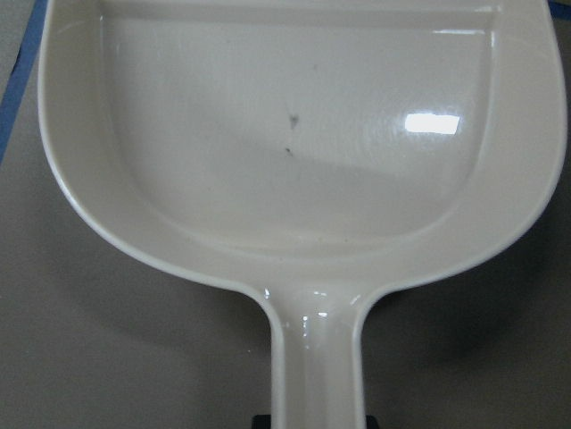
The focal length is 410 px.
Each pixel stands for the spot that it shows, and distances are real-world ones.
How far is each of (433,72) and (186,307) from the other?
172 millimetres

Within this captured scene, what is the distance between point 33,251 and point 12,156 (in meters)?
0.051

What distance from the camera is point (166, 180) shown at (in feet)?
0.668

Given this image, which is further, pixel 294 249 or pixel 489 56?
pixel 489 56

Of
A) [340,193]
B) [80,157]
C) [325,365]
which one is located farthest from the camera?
[340,193]

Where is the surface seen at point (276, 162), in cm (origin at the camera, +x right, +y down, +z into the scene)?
(-0.5, -2.7, 20.7)

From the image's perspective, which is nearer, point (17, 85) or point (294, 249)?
point (294, 249)

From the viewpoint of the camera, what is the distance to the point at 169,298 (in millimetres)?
202

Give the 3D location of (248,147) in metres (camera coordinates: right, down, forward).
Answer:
(-0.019, -0.035, 0.208)

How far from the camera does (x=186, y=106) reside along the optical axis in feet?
0.692

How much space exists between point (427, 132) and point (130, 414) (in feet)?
0.650

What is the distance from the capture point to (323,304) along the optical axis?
0.493ft

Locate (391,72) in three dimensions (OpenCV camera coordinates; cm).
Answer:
(5.4, -7.4, 21.3)

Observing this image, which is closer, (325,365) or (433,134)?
(325,365)

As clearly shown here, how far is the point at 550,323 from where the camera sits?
20.3 cm

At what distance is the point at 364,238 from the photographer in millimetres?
196

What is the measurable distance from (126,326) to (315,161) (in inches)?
4.80

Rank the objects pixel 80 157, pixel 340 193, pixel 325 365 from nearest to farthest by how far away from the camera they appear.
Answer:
pixel 325 365 → pixel 80 157 → pixel 340 193

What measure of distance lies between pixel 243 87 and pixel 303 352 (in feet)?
0.442

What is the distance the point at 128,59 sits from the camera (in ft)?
0.701

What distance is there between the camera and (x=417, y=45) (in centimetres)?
21.5

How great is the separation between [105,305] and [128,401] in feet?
0.152

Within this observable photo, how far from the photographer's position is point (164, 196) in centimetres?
20.1
